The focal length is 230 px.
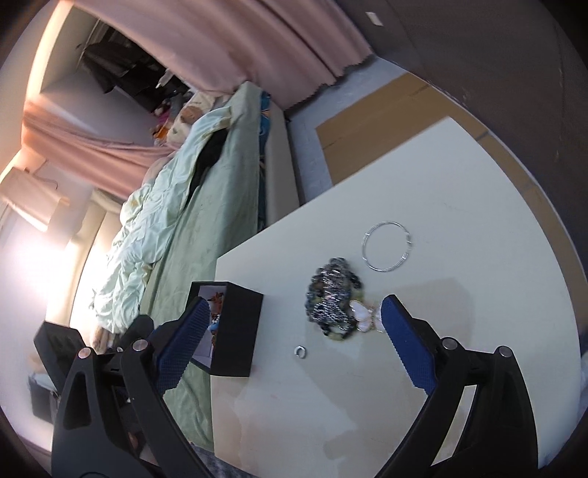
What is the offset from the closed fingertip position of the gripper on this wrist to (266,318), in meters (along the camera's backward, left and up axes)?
(-0.147, 0.036, -0.070)

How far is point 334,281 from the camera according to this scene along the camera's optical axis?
0.726ft

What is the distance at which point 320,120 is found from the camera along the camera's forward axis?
4.175 ft

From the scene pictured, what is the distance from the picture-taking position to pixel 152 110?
1693 millimetres

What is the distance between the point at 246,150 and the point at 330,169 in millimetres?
436

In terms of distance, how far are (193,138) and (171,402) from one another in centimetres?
86.5

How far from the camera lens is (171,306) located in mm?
502

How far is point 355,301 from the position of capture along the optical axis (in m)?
0.200

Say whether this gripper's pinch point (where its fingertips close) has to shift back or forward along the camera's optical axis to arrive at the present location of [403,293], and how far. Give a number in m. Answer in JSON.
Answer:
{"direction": "forward", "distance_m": 0.051}

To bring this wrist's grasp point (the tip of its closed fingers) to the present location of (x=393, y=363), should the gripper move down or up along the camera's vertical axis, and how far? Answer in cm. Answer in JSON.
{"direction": "down", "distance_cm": 7.2}

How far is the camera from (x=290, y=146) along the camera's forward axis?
1368 millimetres

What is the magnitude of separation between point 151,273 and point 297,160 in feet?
3.157

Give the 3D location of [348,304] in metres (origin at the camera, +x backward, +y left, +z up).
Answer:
(-0.204, -0.051, -0.065)

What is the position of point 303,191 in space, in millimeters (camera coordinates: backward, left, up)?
(-1090, -42, 217)

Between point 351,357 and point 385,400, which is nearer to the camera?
point 385,400

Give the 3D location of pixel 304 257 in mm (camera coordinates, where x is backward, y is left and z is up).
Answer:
(-279, -12, -26)

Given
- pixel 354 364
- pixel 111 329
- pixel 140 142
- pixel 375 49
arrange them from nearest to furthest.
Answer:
pixel 354 364, pixel 111 329, pixel 375 49, pixel 140 142

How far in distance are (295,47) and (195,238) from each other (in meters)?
1.321

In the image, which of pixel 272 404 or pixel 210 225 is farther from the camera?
pixel 210 225

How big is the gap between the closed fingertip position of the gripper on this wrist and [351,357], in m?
0.109

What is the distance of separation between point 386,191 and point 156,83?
2434mm

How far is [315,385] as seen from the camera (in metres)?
0.193

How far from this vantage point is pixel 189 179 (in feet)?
2.409

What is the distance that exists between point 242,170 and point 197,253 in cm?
30.5

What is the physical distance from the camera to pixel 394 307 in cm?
9.4

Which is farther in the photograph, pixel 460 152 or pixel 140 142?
pixel 140 142

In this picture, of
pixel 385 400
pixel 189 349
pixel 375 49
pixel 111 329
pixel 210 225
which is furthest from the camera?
pixel 375 49
